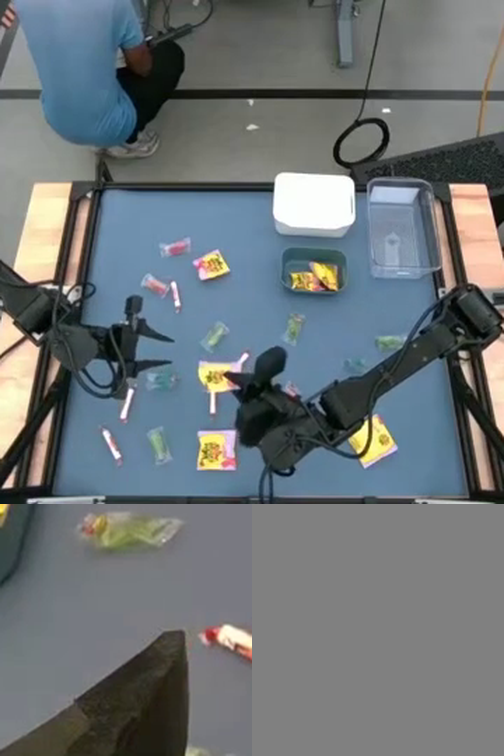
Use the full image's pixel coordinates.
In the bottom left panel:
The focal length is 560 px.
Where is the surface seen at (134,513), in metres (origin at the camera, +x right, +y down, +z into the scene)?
(0.007, -0.088, 0.421)

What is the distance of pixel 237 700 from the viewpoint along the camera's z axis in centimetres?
30.2

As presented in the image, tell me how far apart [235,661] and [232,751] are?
0.054 metres

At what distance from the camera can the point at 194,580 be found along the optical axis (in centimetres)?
36.2

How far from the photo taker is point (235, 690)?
0.306 meters

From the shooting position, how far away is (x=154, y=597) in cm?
36.7

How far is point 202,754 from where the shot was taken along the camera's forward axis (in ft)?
0.948

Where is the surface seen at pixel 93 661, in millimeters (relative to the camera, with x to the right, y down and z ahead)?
(-18, 18, 355)

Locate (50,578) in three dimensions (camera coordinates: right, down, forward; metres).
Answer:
(-0.052, -0.038, 0.412)

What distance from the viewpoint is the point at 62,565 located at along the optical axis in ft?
1.365

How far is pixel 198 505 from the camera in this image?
1.324 ft

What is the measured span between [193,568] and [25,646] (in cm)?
12.1

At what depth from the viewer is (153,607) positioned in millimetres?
362

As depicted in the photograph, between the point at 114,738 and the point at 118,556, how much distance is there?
0.339 m

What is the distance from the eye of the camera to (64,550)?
424 mm
